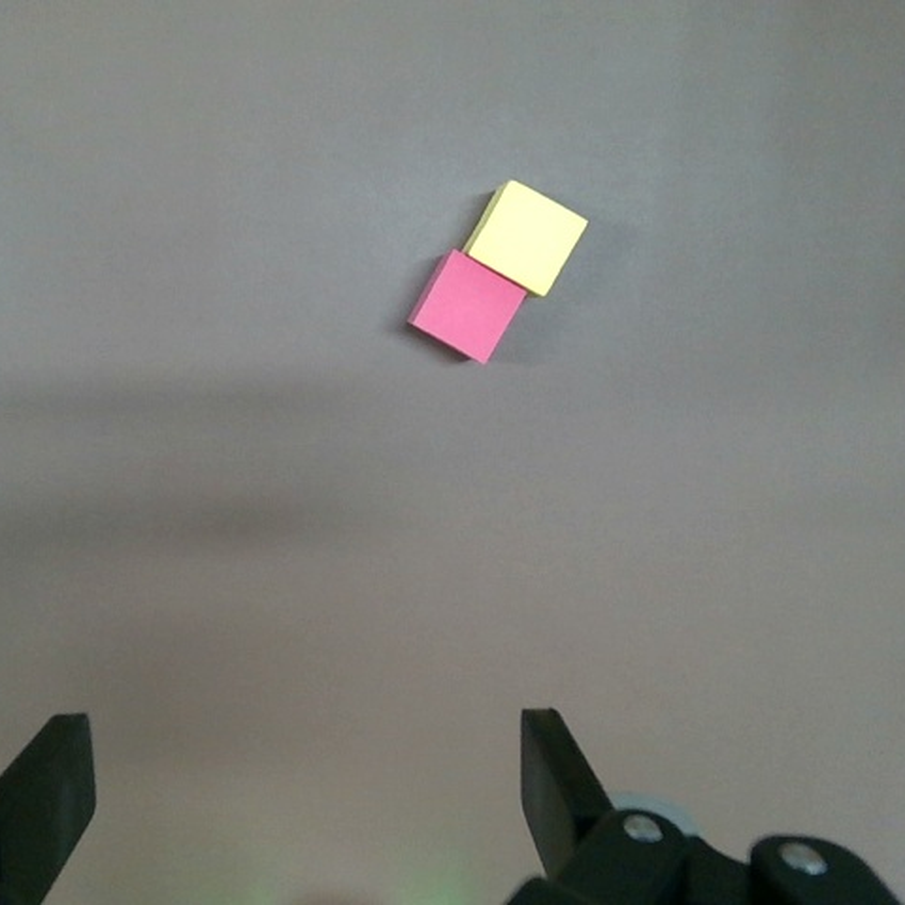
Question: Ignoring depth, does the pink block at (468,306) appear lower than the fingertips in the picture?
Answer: No.

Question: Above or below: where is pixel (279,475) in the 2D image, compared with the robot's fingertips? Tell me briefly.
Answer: In the 2D image, pixel (279,475) is above the robot's fingertips.

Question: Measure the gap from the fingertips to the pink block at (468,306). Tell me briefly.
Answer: My estimate: 39.7 cm.

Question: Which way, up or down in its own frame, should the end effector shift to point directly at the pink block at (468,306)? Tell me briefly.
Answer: It's up in the gripper's frame.

